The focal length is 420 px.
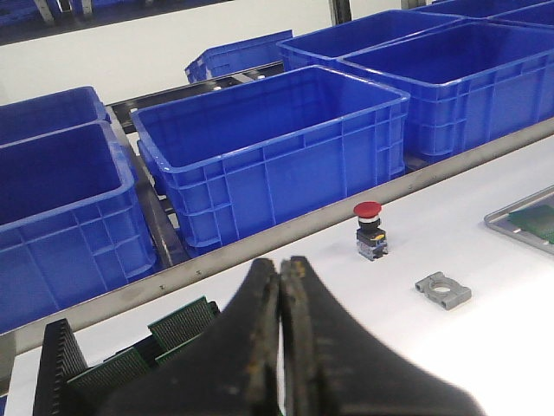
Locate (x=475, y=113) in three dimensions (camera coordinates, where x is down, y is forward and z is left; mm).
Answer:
(-141, 797, -369)

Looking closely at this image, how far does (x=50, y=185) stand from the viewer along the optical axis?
0.804 m

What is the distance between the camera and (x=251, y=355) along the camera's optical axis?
0.072 metres

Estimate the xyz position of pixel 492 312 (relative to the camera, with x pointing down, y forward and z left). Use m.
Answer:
(0.136, 0.473, -0.238)

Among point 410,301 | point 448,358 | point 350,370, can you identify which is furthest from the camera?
point 410,301

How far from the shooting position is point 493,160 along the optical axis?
835 millimetres

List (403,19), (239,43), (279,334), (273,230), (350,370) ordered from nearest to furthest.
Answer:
(350,370) → (279,334) → (273,230) → (403,19) → (239,43)

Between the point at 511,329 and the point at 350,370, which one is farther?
the point at 511,329

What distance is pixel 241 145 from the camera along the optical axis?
3.077 ft

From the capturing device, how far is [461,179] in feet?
2.583

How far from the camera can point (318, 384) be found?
7.0cm

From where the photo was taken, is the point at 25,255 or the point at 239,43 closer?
the point at 25,255

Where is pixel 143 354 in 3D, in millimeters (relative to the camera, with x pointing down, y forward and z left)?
(187, 484, 152)

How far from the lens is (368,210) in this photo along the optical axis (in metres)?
0.589

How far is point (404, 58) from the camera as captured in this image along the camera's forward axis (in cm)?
105.6

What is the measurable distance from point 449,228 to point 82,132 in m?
0.657

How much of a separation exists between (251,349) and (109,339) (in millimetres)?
563

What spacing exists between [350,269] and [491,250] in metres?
0.190

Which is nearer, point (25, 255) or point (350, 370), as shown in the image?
point (350, 370)

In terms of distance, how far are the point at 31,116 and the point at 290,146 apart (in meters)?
0.732

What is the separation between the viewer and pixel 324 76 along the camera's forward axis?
93.3cm

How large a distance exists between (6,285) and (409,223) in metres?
0.575

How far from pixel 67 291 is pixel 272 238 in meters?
0.302
